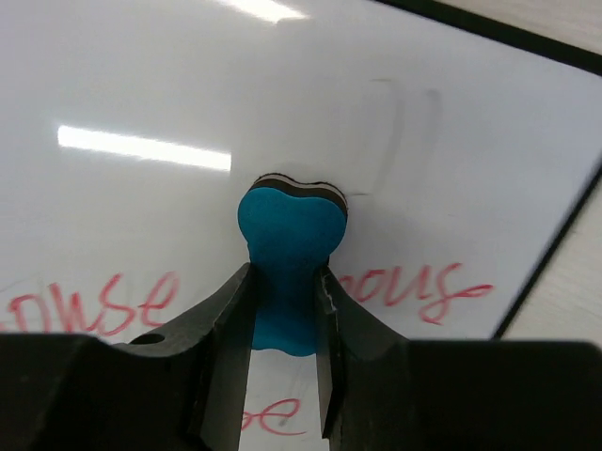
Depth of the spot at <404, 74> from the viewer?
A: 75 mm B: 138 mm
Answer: B
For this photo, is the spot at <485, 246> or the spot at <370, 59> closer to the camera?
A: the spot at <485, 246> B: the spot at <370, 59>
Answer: B
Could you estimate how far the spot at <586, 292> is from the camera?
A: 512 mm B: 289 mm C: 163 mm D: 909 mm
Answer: C
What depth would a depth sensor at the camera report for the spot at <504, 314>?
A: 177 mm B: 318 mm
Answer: A
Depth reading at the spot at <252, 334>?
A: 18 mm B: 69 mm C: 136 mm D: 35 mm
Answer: C
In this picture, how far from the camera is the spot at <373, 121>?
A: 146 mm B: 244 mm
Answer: A
